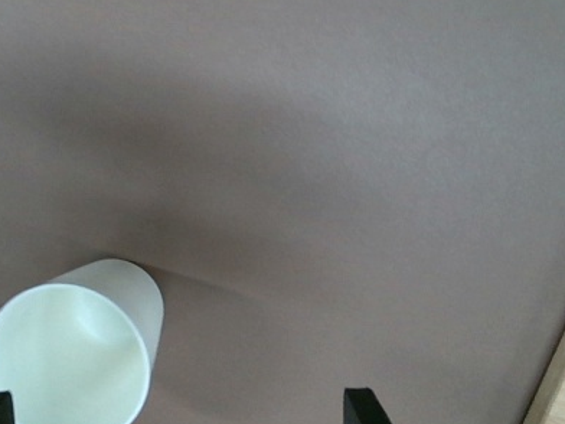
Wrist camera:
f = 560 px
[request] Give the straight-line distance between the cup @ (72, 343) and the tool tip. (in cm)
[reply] 16.0
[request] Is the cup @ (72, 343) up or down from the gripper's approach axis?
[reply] down
